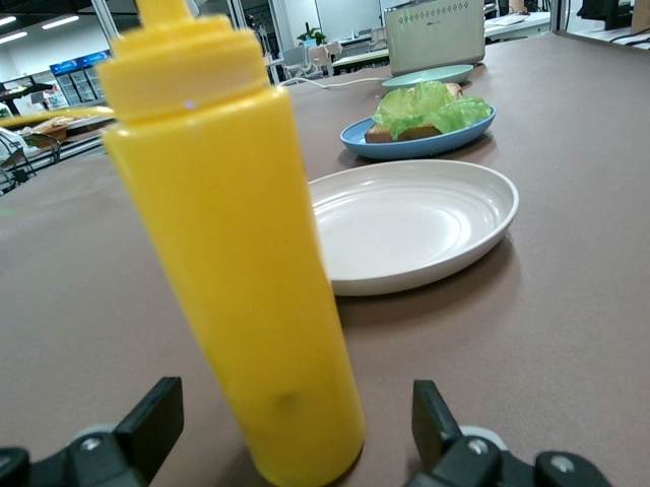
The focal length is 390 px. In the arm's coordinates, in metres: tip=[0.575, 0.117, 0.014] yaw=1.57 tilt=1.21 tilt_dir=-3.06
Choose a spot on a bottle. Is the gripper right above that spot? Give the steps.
Bottle: at (201, 144)
Where the gripper would land: (311, 415)
Gap right in the image ~ 0.009 m, ignoring height (the point only appears left of the landing spot because of the viewpoint)
Gap up in the image ~ -0.035 m, ignoring height (the point only appears above the landing spot because of the viewpoint)
Image right, in the arm's axes = (cos(yaw), sin(yaw)) = (cos(1.57), sin(1.57)) = (0.001, 1.000)
Image up, in the arm's axes = (-sin(yaw), cos(yaw)) = (-1.000, 0.001)
Move = gap right * image right + gap up * image up = 0.009 * (0.001, 1.000) + (-0.035) * (-1.000, 0.001) = (0.035, 0.009) m
Target = tip + move = (0.575, 0.117) + (0.035, 0.009) = (0.610, 0.126) m
Distance to move = sqrt(0.035**2 + 0.009**2) = 0.036 m
Lined up (within 0.02 m)? 0.036 >= 0.02, so no
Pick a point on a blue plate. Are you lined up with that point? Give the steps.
Blue plate: at (437, 144)
Where the gripper would land: (311, 415)
Gap right in the image ~ 0.138 m
Gap up in the image ~ 0.314 m
Image right, in the arm's axes = (cos(yaw), sin(yaw)) = (cos(1.57), sin(1.57)) = (0.001, 1.000)
Image up, in the arm's axes = (-sin(yaw), cos(yaw)) = (-1.000, 0.001)
Move = gap right * image right + gap up * image up = 0.138 * (0.001, 1.000) + 0.314 * (-1.000, 0.001) = (-0.314, 0.138) m
Target = tip + move = (0.575, 0.117) + (-0.314, 0.138) = (0.261, 0.255) m
Distance to move = sqrt((-0.314)**2 + 0.138**2) = 0.343 m
Lined up (within 0.02 m)? 0.343 >= 0.02, so no
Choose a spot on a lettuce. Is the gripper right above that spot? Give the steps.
Lettuce: at (428, 103)
Where the gripper would land: (311, 415)
Gap right in the image ~ 0.153 m
Gap up in the image ~ 0.406 m
Image right, in the arm's axes = (cos(yaw), sin(yaw)) = (cos(1.57), sin(1.57)) = (0.001, 1.000)
Image up, in the arm's axes = (-sin(yaw), cos(yaw)) = (-1.000, 0.001)
Move = gap right * image right + gap up * image up = 0.153 * (0.001, 1.000) + 0.406 * (-1.000, 0.001) = (-0.406, 0.153) m
Target = tip + move = (0.575, 0.117) + (-0.406, 0.153) = (0.169, 0.270) m
Distance to move = sqrt((-0.406)**2 + 0.153**2) = 0.434 m
Lined up (within 0.02 m)? 0.434 >= 0.02, so no
